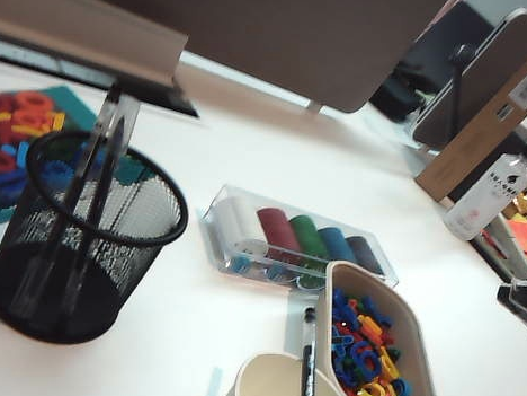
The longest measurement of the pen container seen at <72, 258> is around 11.3 centimeters.
